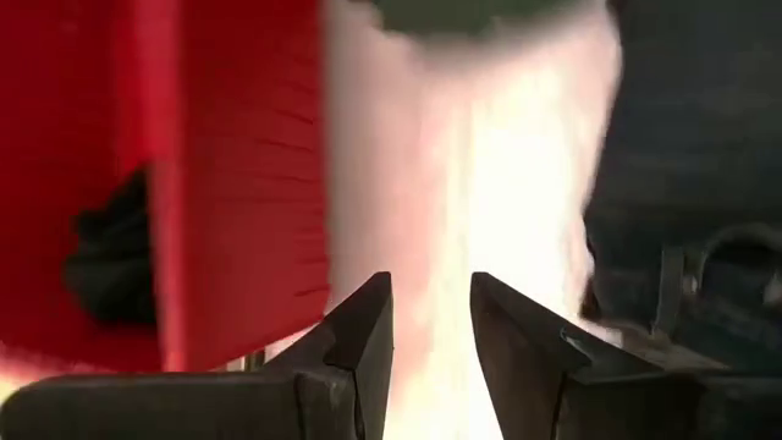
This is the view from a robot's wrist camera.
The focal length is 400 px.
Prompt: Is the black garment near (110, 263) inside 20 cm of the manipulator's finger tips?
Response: no

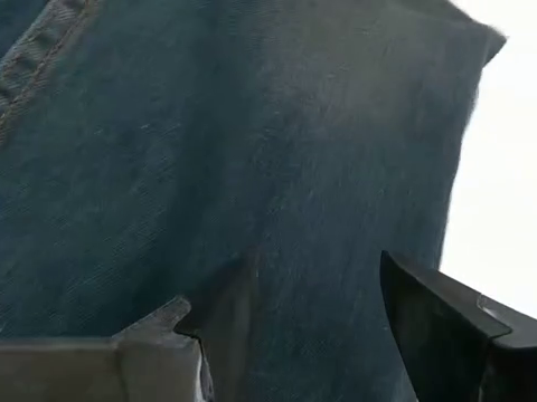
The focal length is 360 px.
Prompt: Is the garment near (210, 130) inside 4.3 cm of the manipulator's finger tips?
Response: no

